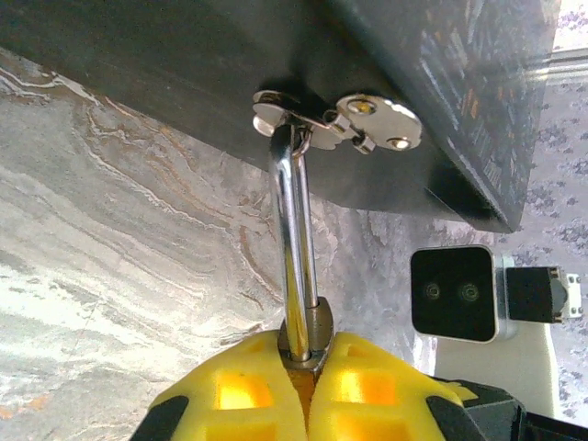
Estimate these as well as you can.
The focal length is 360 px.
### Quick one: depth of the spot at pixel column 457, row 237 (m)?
~0.387 m.

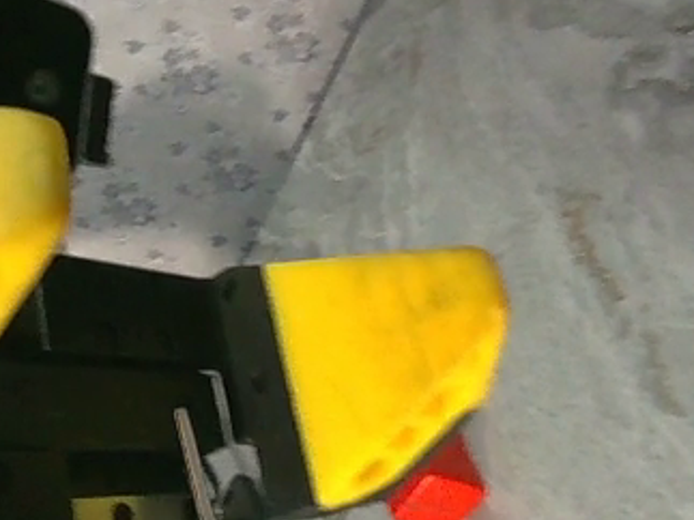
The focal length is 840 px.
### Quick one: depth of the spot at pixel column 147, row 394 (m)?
~0.186 m.

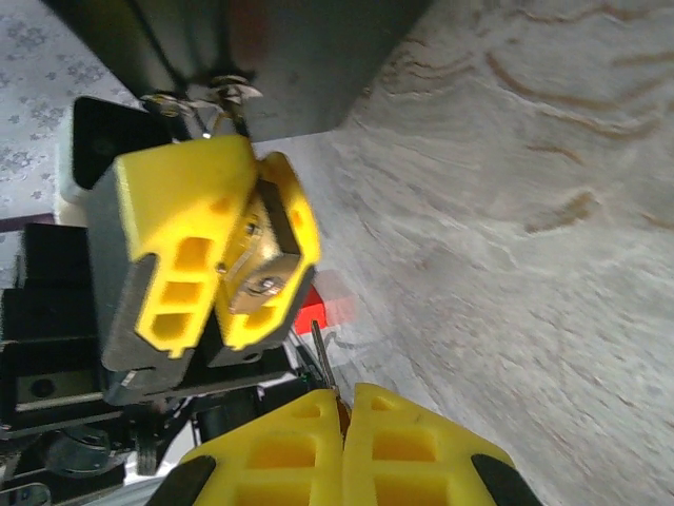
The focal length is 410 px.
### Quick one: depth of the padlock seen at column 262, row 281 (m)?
~0.114 m.

